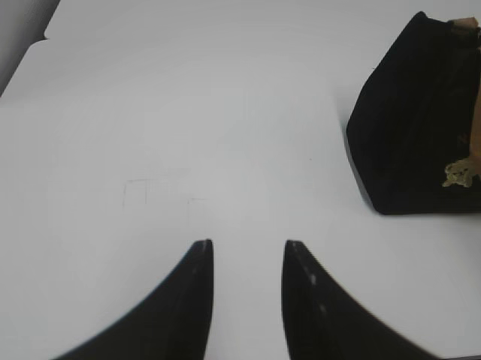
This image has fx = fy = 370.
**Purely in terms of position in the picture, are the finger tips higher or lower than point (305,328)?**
higher

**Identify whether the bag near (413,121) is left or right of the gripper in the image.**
right

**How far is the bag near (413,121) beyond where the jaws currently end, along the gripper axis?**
about 6.9 inches

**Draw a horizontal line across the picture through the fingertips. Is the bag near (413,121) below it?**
no

